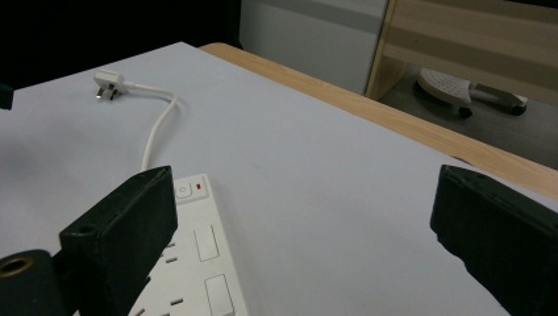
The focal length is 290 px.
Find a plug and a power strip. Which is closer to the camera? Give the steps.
Plug: at (109, 79), depth ~ 39.6 cm
Power strip: at (192, 287), depth ~ 19.0 cm
Comparison: 19.0 < 39.6
Closer to the camera: power strip
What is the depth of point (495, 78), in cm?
120.1
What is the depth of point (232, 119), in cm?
38.6
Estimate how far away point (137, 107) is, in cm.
39.9
